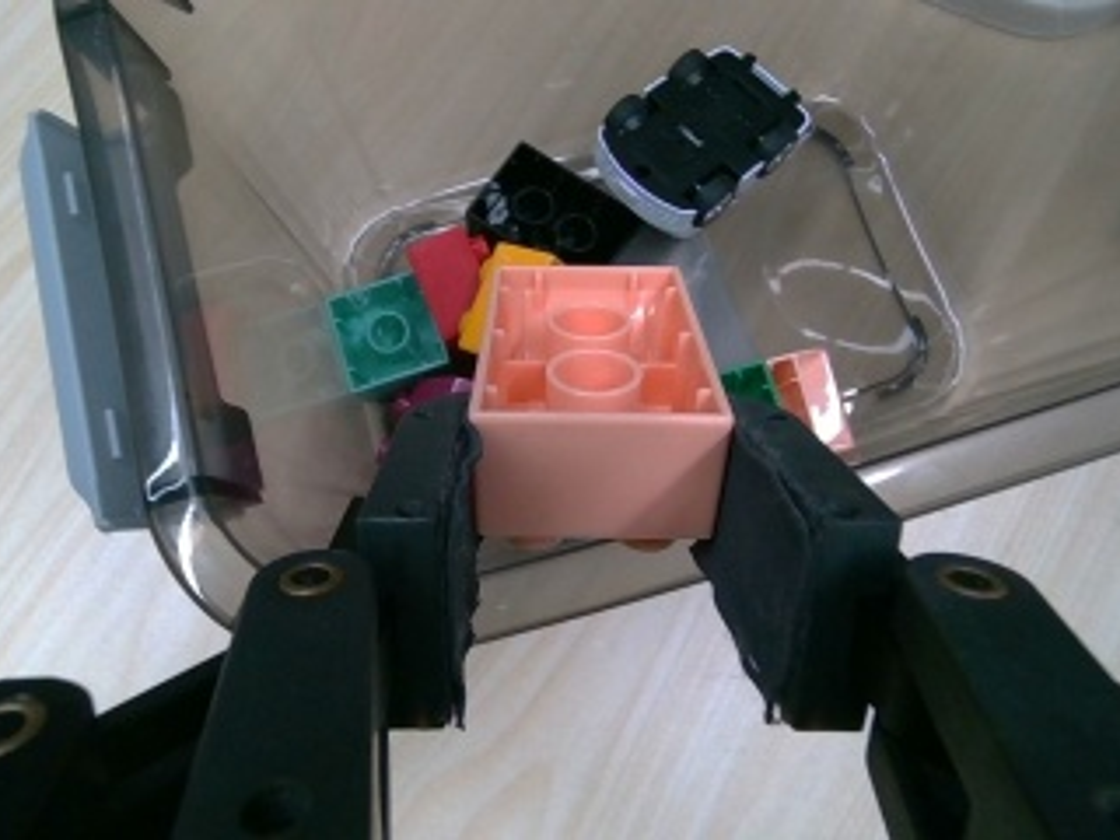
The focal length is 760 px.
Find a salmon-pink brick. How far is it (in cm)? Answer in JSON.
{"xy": [593, 411], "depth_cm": 9.5}
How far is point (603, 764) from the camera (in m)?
0.231
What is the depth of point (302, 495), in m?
0.160
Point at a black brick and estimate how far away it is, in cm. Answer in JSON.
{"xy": [551, 208], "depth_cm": 24.0}
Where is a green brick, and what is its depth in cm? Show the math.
Location: (386, 334)
Edge pixels: (364, 287), (401, 378)
Size in pixels = sqrt((401 - 364)^2 + (378 - 287)^2) = 98 px
Physical size ≈ 3.1 cm
Distance from the camera = focal length * physical size / size in pixels = 760 * 3.1 / 98 = 24.0 cm
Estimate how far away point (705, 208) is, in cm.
21.7
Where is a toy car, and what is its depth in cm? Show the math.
Location: (705, 106)
Edge pixels: (652, 81), (743, 188)
Size in pixels = sqrt((743 - 652)^2 + (188 - 81)^2) = 140 px
Physical size ≈ 4.4 cm
Distance from the camera = focal length * physical size / size in pixels = 760 * 4.4 / 140 = 23.9 cm
